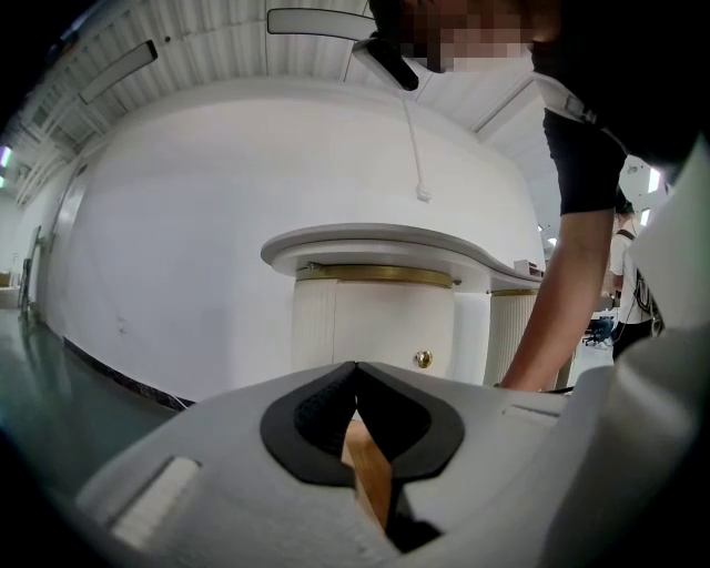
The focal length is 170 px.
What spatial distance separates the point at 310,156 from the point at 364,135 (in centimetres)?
45.9

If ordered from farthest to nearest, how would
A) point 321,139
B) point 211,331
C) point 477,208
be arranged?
point 477,208
point 321,139
point 211,331

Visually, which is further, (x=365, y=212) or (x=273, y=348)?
(x=365, y=212)

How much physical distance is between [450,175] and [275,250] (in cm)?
149.0

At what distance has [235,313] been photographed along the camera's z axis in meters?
0.66

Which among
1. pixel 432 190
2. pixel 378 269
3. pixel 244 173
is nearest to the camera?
pixel 378 269

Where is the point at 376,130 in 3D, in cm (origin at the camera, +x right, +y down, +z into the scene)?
(15.3, -114.6, 100.5)

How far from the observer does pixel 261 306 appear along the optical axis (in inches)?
27.40

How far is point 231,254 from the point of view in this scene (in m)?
0.69

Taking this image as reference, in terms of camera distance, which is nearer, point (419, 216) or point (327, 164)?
point (327, 164)

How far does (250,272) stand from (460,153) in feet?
6.61

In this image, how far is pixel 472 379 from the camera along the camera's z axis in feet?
3.14

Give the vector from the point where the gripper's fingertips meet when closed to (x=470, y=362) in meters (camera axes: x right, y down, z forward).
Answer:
(0.784, 0.505, 0.851)

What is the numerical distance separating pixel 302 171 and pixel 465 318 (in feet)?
4.43

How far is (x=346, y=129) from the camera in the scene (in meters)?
0.94

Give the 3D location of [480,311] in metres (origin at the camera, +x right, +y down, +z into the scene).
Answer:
(0.886, 0.210, 1.023)

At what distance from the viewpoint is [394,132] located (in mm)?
1047

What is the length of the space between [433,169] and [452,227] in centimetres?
50.4

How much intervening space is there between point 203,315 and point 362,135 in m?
1.46

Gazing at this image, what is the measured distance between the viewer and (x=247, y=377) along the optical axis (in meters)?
0.63

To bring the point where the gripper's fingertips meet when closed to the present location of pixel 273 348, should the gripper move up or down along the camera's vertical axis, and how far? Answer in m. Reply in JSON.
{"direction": "down", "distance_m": 0.252}

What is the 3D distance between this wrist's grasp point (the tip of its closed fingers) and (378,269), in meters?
0.19

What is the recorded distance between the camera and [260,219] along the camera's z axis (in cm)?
74.3

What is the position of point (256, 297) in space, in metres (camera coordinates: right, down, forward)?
(-0.453, 0.074, 0.696)

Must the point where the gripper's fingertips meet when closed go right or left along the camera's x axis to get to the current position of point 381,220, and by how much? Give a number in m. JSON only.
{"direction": "right", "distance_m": 0.131}

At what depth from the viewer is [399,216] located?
3.076ft

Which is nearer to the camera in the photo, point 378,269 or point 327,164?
point 378,269
